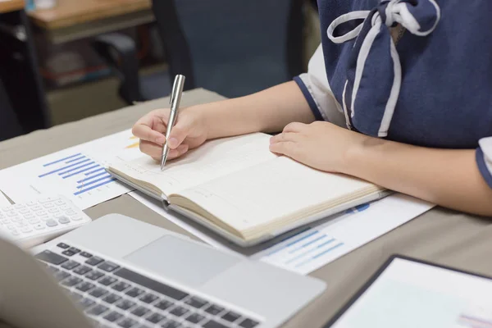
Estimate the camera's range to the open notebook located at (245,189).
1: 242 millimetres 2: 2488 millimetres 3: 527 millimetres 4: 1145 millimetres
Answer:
4
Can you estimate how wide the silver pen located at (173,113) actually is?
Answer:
11 millimetres
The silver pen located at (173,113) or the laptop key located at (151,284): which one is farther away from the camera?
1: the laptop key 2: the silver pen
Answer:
2
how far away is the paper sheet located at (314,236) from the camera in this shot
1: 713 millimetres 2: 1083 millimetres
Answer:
2
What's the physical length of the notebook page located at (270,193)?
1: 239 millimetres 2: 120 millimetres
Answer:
1
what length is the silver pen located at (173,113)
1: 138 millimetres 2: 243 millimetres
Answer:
1
